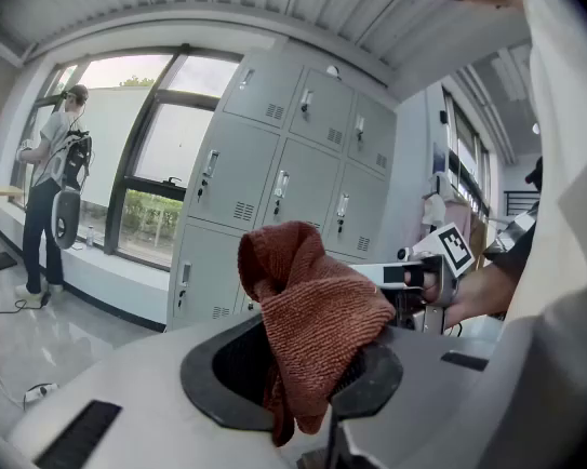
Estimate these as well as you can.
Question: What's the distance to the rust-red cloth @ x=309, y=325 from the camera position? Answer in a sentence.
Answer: The depth is 71 mm.

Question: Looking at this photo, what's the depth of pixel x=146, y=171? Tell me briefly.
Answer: Maybe 1013 mm.

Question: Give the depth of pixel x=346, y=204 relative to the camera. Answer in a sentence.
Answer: The camera is 736 mm from pixel x=346, y=204.

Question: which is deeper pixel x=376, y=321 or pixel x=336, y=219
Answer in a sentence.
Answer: Pixel x=336, y=219 is deeper.

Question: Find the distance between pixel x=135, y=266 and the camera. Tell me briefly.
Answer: Maybe 1039 mm.

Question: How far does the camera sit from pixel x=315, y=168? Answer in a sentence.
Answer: The camera is 671 mm from pixel x=315, y=168.

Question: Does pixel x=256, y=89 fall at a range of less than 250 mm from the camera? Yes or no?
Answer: no

